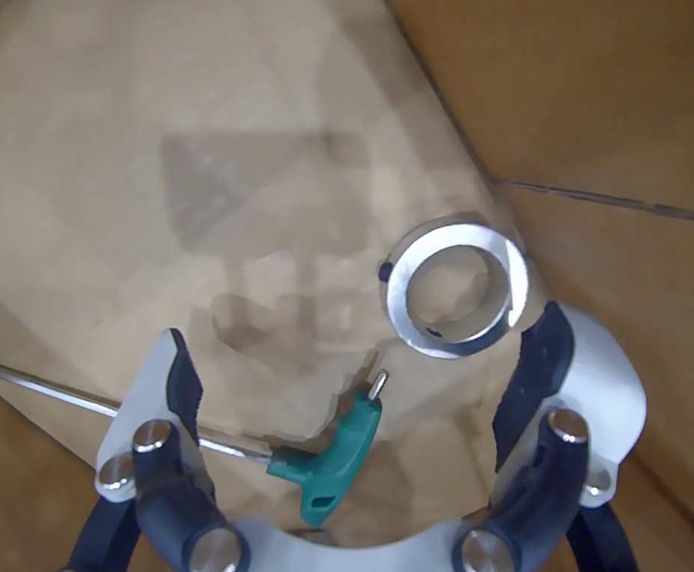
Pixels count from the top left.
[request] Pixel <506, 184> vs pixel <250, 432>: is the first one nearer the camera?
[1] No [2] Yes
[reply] 2
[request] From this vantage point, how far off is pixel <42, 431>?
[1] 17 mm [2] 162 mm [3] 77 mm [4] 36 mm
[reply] 2
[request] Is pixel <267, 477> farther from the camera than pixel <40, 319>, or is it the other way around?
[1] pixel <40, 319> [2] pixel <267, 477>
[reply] 2
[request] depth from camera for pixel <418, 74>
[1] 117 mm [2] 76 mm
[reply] 1
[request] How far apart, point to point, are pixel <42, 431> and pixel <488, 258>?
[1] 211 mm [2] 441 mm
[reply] 1
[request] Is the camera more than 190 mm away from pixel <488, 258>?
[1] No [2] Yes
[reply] 1
